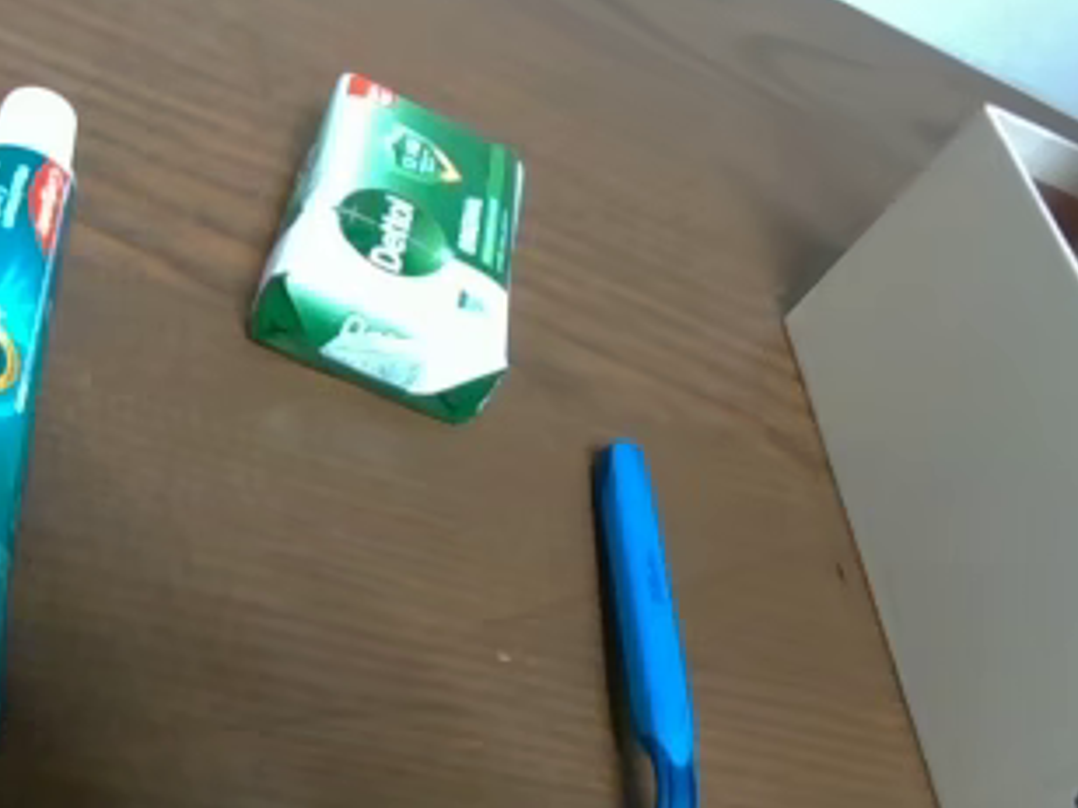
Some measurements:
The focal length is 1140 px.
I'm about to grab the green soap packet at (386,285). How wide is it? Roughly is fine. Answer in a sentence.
From the image, the width of the green soap packet at (386,285) is estimated at 2 inches.
